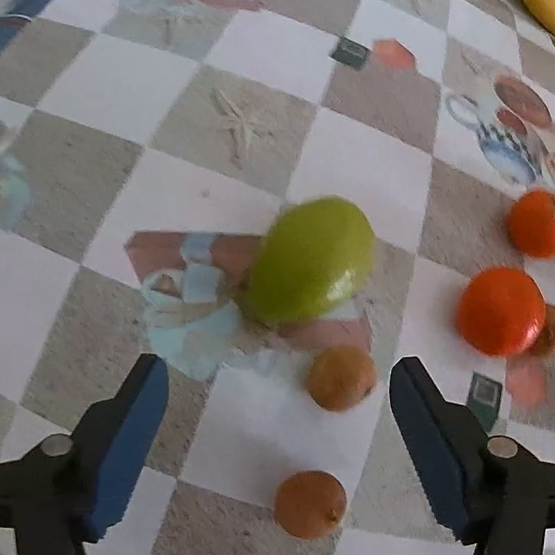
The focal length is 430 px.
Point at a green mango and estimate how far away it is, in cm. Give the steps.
Pixel: (315, 256)
Endpoints: (283, 322), (345, 199)
Size in pixels = √((345 - 283)² + (322 - 199)²) = 138 px
True size ≈ 5.0 cm
Distance = focal length · true size / size in pixels = 430 · 5.0 / 138 = 15.6 cm
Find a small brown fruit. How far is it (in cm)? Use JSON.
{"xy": [311, 501], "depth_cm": 12.5}
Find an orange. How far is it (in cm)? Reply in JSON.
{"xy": [501, 312], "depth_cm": 15.5}
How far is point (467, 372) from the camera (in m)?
0.174
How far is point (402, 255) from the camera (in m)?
0.190
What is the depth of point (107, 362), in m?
0.149
